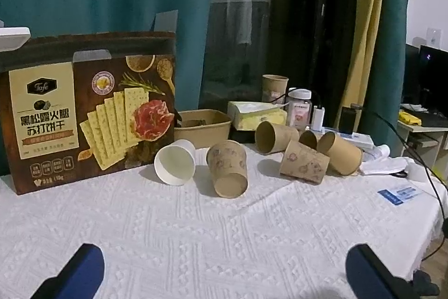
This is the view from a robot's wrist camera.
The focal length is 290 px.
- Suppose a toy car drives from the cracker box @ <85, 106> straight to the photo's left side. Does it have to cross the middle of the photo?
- No
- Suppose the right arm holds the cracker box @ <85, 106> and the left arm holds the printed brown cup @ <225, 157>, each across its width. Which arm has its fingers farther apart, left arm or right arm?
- Right arm
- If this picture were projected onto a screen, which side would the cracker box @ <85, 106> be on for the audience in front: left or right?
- Left
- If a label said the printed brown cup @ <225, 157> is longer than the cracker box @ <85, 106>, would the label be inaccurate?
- Yes
